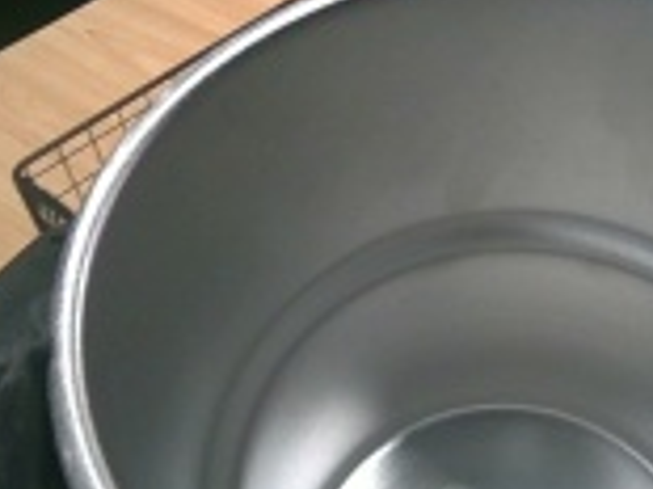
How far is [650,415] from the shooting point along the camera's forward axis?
11.5 centimetres

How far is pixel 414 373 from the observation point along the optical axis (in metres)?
0.12

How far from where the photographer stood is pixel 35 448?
0.07m

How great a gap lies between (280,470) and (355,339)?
0.72 inches

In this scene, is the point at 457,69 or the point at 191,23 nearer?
the point at 457,69

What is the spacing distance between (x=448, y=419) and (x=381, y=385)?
0.01 m

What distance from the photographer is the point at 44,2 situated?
133.5 cm

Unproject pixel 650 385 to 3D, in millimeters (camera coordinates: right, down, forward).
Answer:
(42, 18, 115)

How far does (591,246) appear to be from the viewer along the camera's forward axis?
0.371 ft

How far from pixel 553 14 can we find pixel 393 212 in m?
0.03

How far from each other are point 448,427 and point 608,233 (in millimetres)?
35

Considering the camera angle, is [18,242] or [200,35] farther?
[200,35]

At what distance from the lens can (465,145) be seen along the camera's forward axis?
0.352 feet

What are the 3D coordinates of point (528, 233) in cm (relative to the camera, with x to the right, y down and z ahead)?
(2.6, -0.1, 11.5)

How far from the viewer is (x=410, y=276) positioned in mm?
116

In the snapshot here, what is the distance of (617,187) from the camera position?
10.7cm

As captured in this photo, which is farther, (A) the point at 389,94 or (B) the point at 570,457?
(B) the point at 570,457

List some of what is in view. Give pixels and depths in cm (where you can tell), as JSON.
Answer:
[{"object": "basket", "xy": [90, 149]}, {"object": "cup", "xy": [575, 225], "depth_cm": 11.3}]
